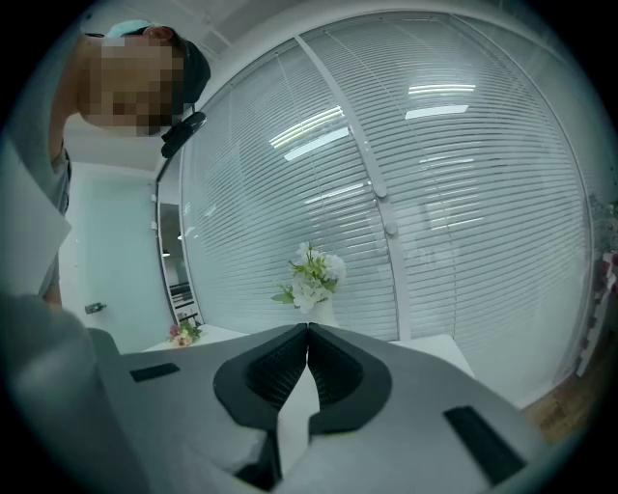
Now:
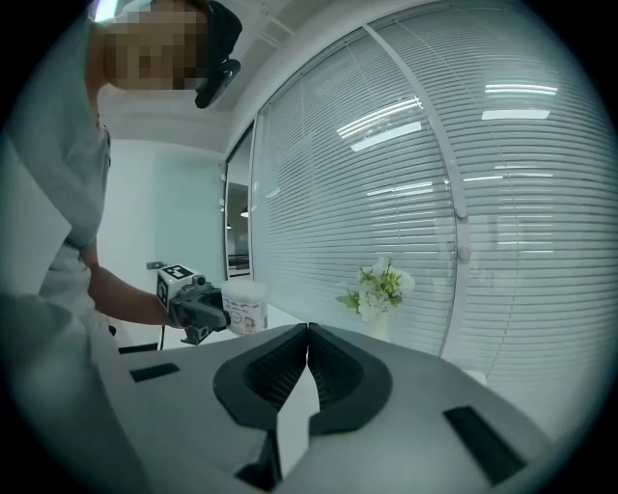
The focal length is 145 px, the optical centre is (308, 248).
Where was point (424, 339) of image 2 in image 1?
[377, 322]
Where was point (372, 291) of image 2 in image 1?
[304, 281]
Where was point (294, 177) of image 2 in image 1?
[225, 189]
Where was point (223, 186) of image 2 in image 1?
[154, 208]
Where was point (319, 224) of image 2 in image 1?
[253, 233]
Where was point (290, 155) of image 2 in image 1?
[219, 168]
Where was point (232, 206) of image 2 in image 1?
[167, 230]
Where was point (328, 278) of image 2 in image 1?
[272, 286]
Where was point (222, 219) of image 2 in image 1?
[156, 244]
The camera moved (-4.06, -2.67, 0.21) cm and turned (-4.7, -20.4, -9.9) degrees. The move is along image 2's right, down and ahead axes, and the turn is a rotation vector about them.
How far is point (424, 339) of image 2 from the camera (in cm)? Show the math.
Match in image 1: (377, 322)
Lens distortion: too large to triangulate
Depth ≈ 31.5 cm
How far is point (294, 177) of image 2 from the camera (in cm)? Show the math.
Match in image 1: (225, 189)
Lens distortion: too large to triangulate
Depth ≈ 70.9 cm
